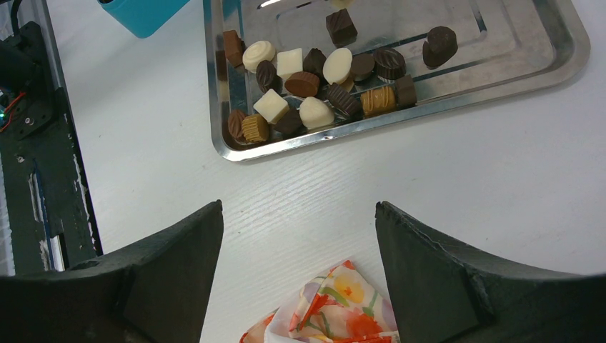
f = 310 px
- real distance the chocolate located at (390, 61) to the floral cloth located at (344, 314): 228 mm
